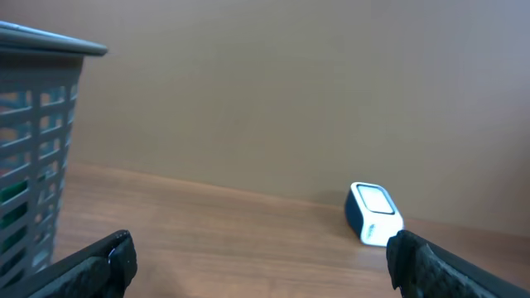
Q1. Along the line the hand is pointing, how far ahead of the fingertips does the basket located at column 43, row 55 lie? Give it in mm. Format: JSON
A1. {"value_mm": 118}

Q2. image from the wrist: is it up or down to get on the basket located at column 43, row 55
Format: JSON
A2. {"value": "up"}

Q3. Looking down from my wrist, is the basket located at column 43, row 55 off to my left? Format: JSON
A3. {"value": true}

